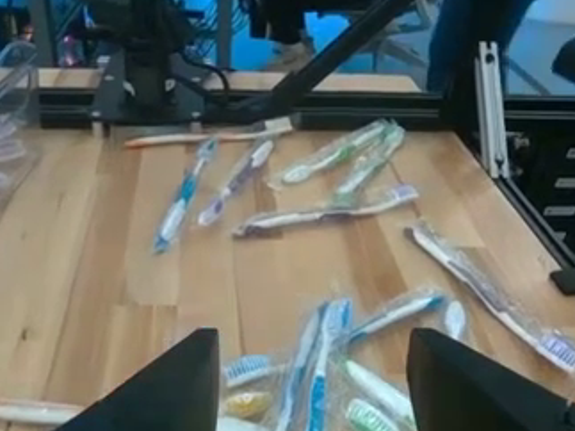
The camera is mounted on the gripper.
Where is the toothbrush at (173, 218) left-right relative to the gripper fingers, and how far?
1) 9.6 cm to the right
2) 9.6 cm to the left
2
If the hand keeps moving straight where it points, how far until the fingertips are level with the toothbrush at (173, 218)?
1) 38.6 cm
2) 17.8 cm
1
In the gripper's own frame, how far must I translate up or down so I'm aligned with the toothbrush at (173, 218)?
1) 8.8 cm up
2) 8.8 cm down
2
